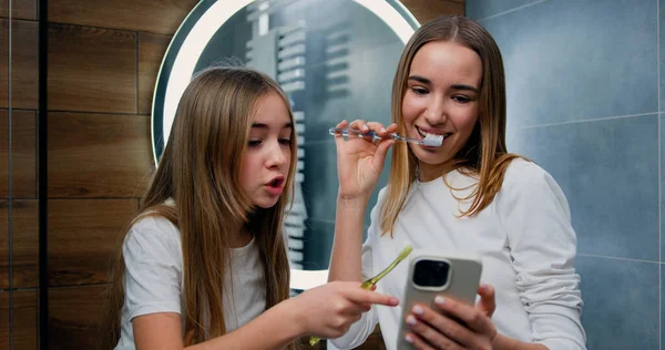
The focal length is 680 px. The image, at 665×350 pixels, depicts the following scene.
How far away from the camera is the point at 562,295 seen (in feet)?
2.69

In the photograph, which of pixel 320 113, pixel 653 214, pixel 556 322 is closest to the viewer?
pixel 556 322

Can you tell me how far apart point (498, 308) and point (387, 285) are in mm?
167

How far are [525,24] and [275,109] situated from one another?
2.91 ft

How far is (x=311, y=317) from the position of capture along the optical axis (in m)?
0.66

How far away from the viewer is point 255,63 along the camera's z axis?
1.43 metres

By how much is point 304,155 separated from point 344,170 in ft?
1.75

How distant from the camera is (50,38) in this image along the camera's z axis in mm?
1242

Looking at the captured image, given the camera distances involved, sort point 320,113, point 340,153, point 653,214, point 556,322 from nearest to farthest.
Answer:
point 556,322 → point 340,153 → point 653,214 → point 320,113

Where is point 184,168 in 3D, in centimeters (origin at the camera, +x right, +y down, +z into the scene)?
(-19, -1, 88)

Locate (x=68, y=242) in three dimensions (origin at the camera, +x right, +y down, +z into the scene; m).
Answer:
(-0.49, 0.12, 1.25)

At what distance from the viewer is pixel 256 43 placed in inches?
56.3

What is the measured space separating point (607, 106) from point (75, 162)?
1.02 metres

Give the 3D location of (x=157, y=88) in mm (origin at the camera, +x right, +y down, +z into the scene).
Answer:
(-335, -167, 1299)

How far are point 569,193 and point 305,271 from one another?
587 mm

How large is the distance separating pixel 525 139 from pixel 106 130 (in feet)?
2.97

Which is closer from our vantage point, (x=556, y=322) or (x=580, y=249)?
(x=556, y=322)

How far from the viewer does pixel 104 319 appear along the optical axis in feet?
3.12

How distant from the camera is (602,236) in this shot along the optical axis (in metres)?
1.35

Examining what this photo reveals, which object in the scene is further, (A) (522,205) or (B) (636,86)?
(B) (636,86)

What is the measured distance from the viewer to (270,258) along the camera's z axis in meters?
0.95

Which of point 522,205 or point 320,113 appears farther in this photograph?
point 320,113

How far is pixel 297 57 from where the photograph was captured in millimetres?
1497
